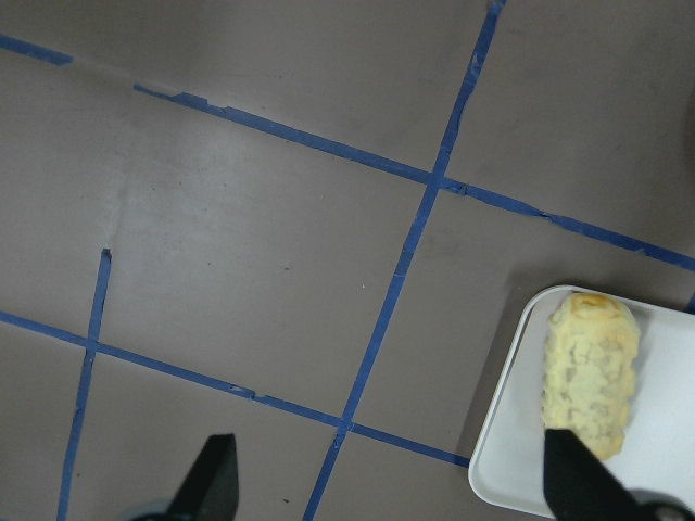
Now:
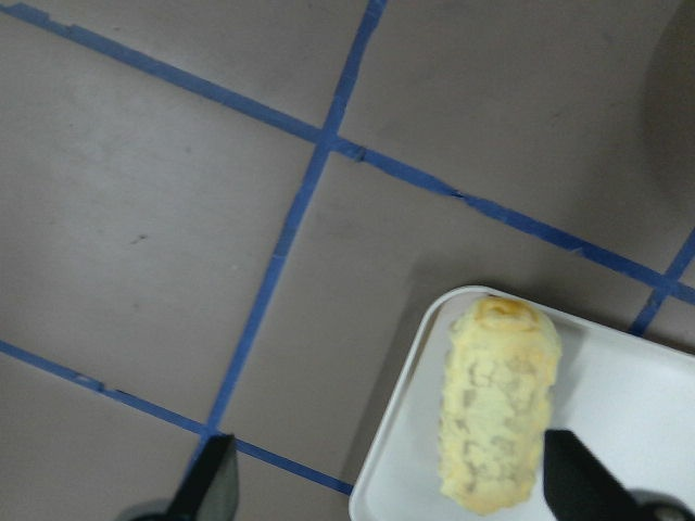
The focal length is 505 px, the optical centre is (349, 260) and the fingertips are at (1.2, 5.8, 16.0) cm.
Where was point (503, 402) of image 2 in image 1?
[598, 374]
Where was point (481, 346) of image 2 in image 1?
[578, 332]
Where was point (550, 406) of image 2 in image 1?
[634, 374]
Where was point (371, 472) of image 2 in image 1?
[483, 446]
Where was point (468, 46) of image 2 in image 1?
[545, 101]
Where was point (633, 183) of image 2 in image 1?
[681, 195]
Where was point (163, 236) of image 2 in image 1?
[303, 266]
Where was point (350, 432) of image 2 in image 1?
[463, 414]
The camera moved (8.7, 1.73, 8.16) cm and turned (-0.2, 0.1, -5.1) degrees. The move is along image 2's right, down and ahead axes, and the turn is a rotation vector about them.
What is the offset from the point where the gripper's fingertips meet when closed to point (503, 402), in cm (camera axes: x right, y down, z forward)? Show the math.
In image 1: (598, 374)
Lens distortion: small
Without the rotation = (598, 374) rotated by (0.2, -0.1, 5.1) degrees = (586, 394)
Shift in x = 586 - 503 = 83 px
Pixels from centre = 586 - 349 = 237 px
Depth = (focal length * move right - pixels from centre * move ahead) / shift = (505 * 8.7 - 237 * 8.16) / 83 = (4393.5 - 1933.92) / 83 = 2459.58 / 83 = 29.6 cm
Right of the camera = (x - centre x) * depth / focal length = (503 - 349) * 29.6 / 505 = 9.0 cm
Down from the camera = (y - centre y) * depth / focal length = (402 - 260) * 29.6 / 505 = 8.3 cm
Offset = (right, down, depth) - fingertips = (9.0, 8.3, 29.6) - (1.2, 5.8, 16.0) = (7.8, 2.5, 13.6) cm
Between the fingers? no
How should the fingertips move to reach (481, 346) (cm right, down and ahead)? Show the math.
In image 1: (578, 332)
Lens distortion: small
Without the rotation = (578, 332) rotated by (0.2, -0.1, 5.1) degrees = (570, 350)
Shift in x = 570 - 481 = 89 px
Pixels from centre = 570 - 349 = 221 px
Depth = (focal length * move right - pixels from centre * move ahead) / shift = (505 * 8.7 - 221 * 8.16) / 89 = (4393.5 - 1803.36) / 89 = 2590.14 / 89 = 29.1 cm
Right of the camera = (x - centre x) * depth / focal length = (481 - 349) * 29.1 / 505 = 7.6 cm
Down from the camera = (y - centre y) * depth / focal length = (346 - 260) * 29.1 / 505 = 5.0 cm
Offset = (right, down, depth) - fingertips = (7.6, 5.0, 29.1) - (1.2, 5.8, 16.0) = (6.4, -0.8, 13.1) cm
Between the fingers? no
